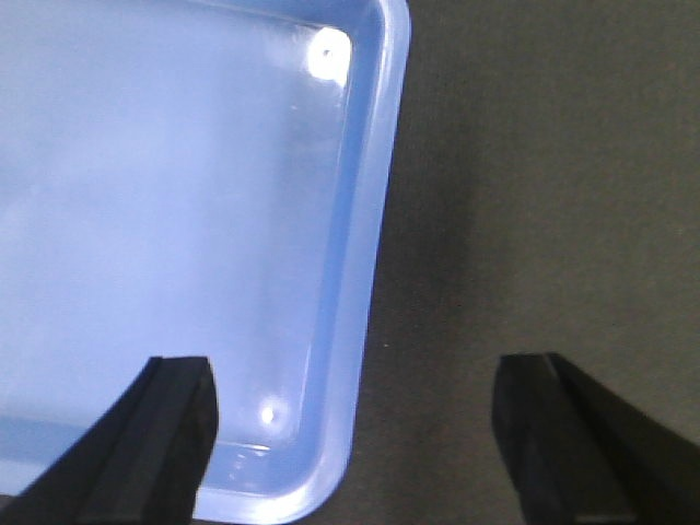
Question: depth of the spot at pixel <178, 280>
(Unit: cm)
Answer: 27.7

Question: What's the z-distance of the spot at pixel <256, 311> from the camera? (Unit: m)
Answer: 0.277

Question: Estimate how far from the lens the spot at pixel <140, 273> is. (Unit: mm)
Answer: 277

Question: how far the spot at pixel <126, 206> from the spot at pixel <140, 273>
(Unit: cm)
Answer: 3.6

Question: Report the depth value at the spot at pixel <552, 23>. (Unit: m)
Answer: 0.292

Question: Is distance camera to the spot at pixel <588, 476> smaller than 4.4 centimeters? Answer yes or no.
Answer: no

